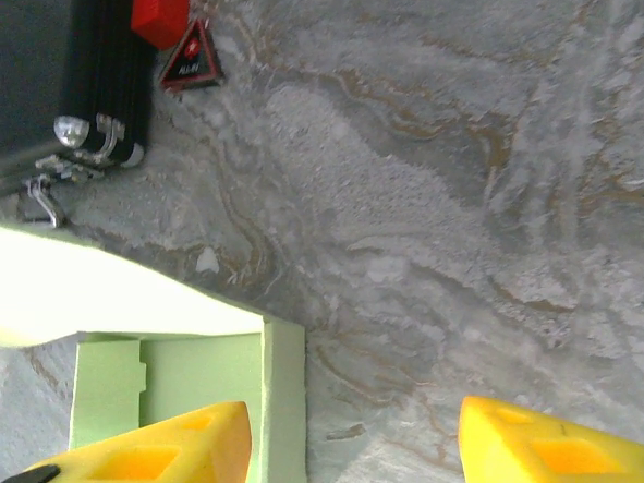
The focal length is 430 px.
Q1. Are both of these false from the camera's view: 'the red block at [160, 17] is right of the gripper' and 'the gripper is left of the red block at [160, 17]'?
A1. yes

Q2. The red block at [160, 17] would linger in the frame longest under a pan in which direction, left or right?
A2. left

